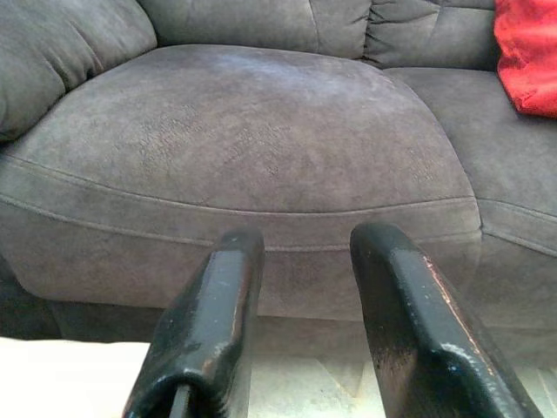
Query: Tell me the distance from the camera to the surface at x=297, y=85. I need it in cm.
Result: 45.0
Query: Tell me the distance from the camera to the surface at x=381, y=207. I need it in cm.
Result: 36.2
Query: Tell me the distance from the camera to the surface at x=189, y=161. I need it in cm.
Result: 34.6
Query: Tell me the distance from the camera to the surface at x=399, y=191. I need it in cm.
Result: 36.8
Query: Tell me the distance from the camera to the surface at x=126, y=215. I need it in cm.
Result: 33.9
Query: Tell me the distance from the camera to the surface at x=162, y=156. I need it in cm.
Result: 34.6
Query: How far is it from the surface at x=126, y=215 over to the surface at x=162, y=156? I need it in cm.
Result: 6.7
